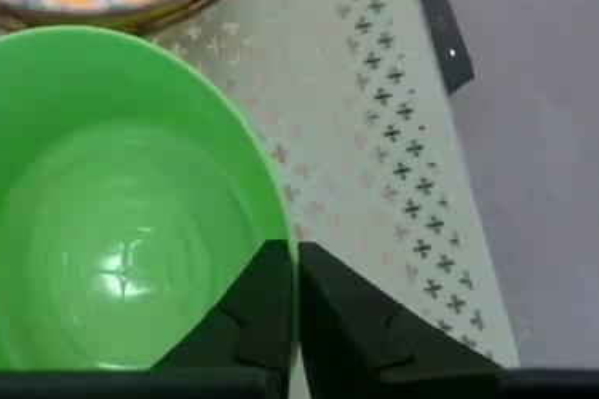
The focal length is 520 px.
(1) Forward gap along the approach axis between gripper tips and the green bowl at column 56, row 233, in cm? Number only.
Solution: 4.1
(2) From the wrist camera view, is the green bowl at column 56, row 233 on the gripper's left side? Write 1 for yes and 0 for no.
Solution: 1
